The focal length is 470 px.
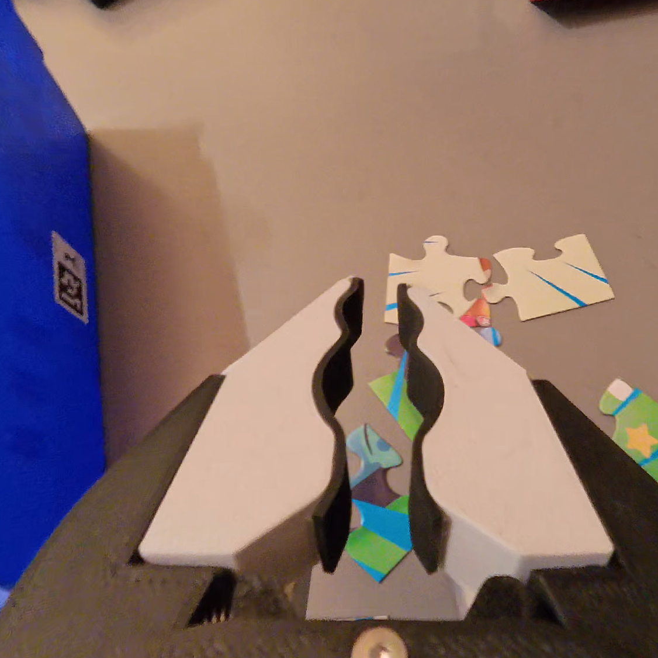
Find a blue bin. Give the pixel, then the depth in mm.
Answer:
(21, 262), 212 mm

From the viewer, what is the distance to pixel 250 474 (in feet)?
0.25

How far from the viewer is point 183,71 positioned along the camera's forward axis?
352mm

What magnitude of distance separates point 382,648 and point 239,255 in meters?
0.26

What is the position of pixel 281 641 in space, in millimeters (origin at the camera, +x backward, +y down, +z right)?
(-52, 34, -5)

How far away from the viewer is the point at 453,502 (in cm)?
6.9

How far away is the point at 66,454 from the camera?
21.2 centimetres

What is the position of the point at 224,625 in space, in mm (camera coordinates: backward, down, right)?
(-54, 33, -11)

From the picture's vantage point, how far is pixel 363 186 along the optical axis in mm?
298

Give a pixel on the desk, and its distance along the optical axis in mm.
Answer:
[373,92], 327 mm

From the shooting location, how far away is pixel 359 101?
0.33 meters

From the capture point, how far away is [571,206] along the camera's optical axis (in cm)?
27.5

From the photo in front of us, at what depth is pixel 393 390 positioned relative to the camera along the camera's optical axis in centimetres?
24.5
